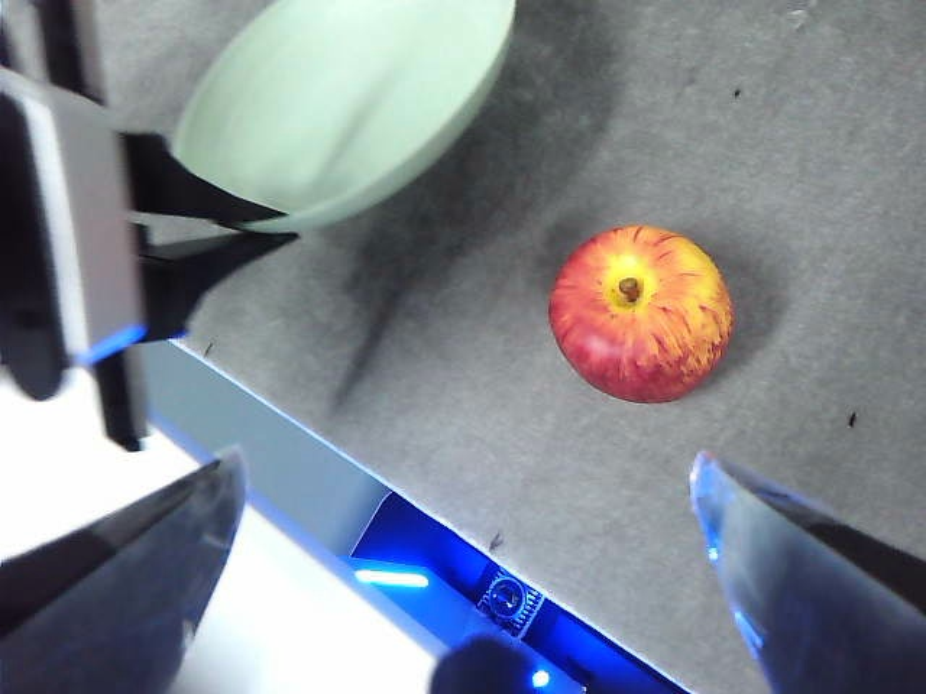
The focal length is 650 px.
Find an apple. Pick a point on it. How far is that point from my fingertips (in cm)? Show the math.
Where the fingertips would meet: at (473, 470), depth ≈ 13.4 cm
Apple: at (641, 307), depth ≈ 25.1 cm
Ahead = object depth − fingertip depth = 25.1 − 13.4 = 11.7 cm
Right of the fingertips ≈ 6.4 cm
Down from the fingertips ≈ -4.0 cm
Distance = √(ahead² + right² + down²) = √(11.7² + 6.4² + (-4.0)²) = 13.9 cm
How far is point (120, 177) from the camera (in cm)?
20.5
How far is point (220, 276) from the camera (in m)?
0.268
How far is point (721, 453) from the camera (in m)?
0.285
